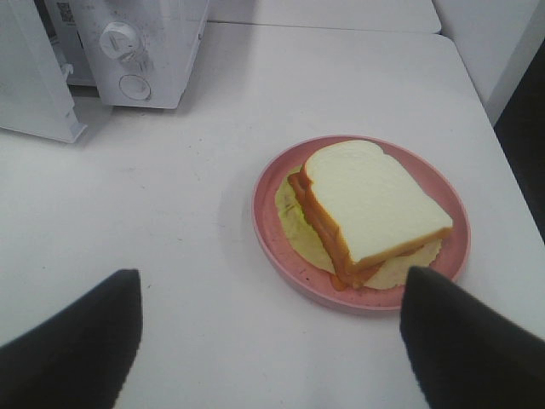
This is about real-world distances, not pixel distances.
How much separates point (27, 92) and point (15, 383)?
45.5cm

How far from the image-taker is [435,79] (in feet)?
2.000

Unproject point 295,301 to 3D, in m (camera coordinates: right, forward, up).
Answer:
(0.020, 0.377, -0.101)

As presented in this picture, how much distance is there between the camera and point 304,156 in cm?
46.5

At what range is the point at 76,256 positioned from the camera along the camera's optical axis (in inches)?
15.81

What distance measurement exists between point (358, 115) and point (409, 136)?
0.070 meters

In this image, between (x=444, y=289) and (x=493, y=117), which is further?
(x=493, y=117)

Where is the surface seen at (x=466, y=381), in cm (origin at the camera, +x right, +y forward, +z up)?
(4.0, 8.8, -4.0)

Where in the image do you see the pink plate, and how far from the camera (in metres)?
(274, 223), 0.416 metres

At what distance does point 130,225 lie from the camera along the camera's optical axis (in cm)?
42.6

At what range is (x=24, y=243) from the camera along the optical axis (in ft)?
1.345

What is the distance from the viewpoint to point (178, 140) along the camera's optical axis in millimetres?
511

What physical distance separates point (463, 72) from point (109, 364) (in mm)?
646

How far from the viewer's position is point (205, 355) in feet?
1.129

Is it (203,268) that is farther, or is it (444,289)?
(203,268)

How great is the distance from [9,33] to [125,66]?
116 millimetres

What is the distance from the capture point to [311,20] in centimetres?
71.2

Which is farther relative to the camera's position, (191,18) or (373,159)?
(191,18)
